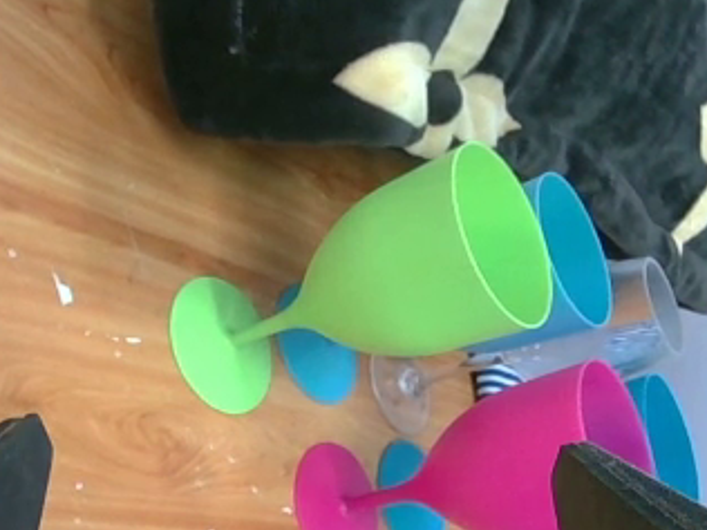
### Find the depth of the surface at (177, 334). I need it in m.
0.43 m

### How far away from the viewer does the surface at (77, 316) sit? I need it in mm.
384 mm

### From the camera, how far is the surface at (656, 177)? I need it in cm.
67 cm

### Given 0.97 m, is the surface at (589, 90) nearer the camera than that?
yes

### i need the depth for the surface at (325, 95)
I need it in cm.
42 cm

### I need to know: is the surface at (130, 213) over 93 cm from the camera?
no

